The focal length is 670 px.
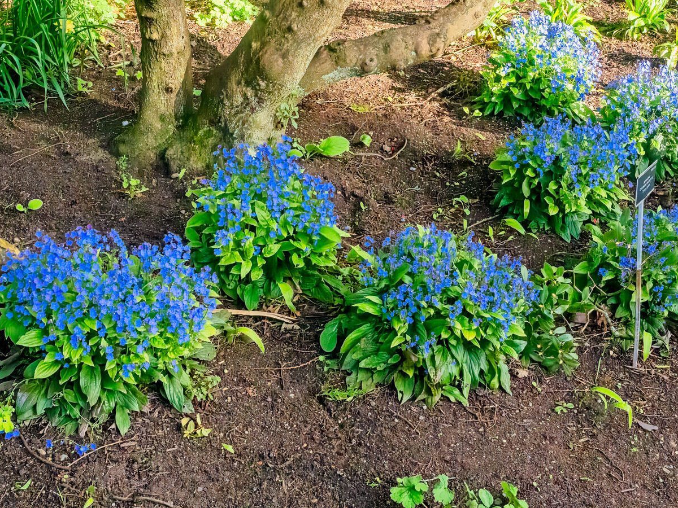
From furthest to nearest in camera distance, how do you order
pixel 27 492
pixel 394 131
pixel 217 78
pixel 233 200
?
pixel 394 131 > pixel 217 78 > pixel 233 200 > pixel 27 492

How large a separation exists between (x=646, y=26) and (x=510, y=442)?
500 centimetres

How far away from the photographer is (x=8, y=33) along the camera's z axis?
13.4 ft

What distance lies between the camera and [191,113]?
3.81 m

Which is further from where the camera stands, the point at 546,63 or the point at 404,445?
the point at 546,63

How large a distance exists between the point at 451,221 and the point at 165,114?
1.76m

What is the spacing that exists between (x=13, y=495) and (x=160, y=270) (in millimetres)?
969

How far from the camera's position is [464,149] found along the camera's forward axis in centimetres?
444

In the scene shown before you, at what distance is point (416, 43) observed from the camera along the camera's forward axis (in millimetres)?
4123

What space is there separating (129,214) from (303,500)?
1833mm

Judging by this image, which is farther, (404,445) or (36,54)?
(36,54)

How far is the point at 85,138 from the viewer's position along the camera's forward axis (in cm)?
394

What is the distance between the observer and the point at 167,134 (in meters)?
3.81

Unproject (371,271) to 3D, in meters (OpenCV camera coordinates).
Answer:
(0.16, 0.08, 3.26)

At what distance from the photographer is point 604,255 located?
11.4ft

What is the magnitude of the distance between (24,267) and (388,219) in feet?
6.63

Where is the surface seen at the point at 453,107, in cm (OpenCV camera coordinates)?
(84, -108, 493)

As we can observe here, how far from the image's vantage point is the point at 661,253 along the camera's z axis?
3.34 m

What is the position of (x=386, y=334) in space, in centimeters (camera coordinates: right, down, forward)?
(21, 35, 295)

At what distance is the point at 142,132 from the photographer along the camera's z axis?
379cm

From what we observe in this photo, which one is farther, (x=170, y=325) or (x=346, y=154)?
(x=346, y=154)

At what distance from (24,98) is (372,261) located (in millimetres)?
2539

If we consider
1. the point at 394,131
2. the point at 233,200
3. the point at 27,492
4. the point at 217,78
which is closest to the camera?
the point at 27,492
